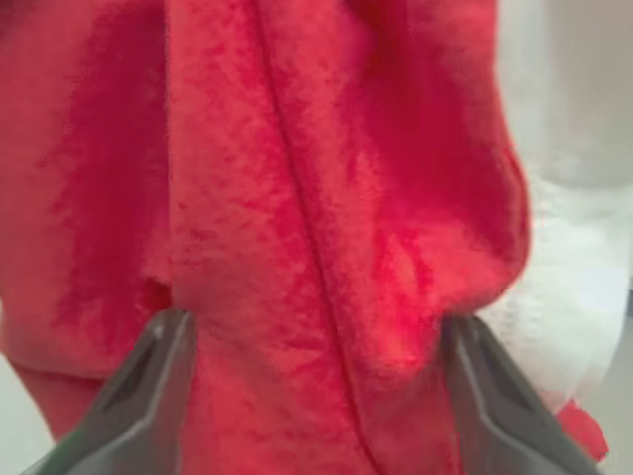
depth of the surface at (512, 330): 11.0 cm.
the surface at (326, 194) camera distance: 10.1 cm.
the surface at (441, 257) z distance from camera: 10.8 cm.
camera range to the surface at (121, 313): 11.5 cm.
